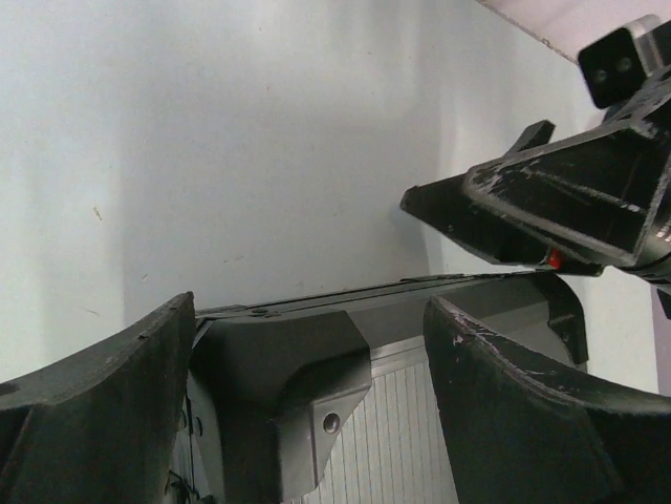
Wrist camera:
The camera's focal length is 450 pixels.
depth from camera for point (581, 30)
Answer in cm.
~45.2 cm.
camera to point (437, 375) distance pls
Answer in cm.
~13.5 cm.
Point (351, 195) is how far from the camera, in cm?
~28.3 cm.
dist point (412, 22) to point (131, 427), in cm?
~33.6 cm.
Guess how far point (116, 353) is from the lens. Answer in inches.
~3.8 in.
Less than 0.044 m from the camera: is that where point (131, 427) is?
No.
